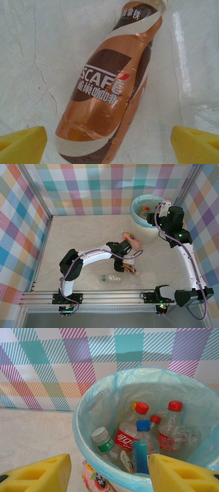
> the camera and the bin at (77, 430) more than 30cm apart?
no
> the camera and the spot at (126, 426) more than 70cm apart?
no
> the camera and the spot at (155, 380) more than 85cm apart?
no
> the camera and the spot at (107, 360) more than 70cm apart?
no
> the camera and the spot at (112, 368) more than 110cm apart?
no
